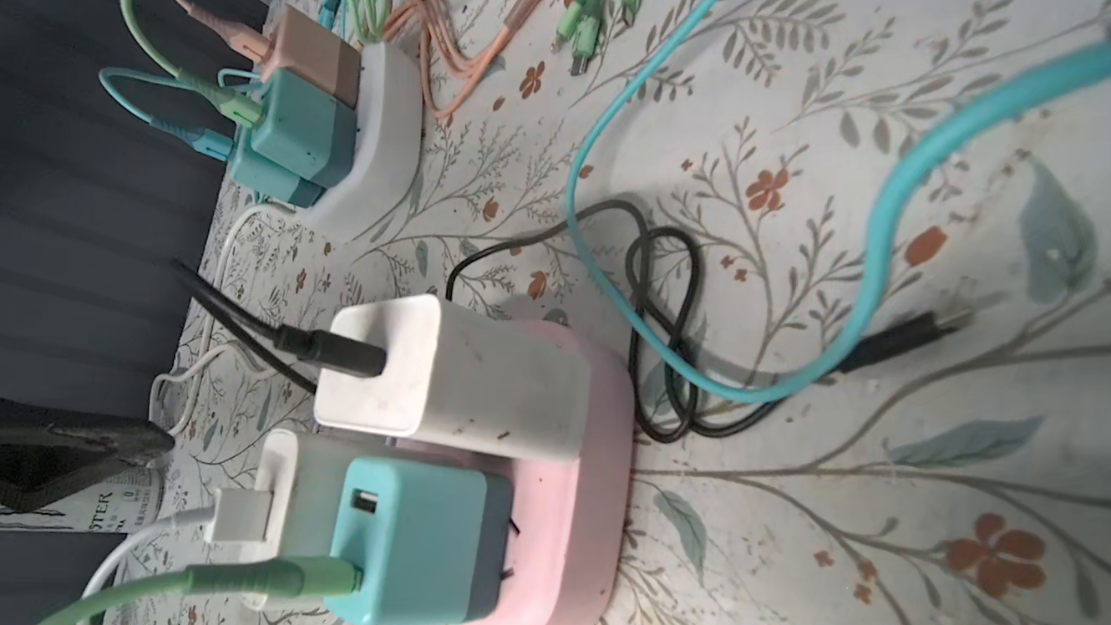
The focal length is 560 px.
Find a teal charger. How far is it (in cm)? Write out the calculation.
Pixel: (423, 516)
Endpoints: (333, 537), (503, 560)
Apparent size = √((503 − 333)² + (560 − 537)²) = 172 px
Real size ≈ 4.8 cm
Distance = focal length × real size / apparent size = 560 × 4.8 / 172 = 15.6 cm
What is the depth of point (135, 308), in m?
0.60
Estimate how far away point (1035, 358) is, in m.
0.12
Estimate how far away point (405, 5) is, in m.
0.37
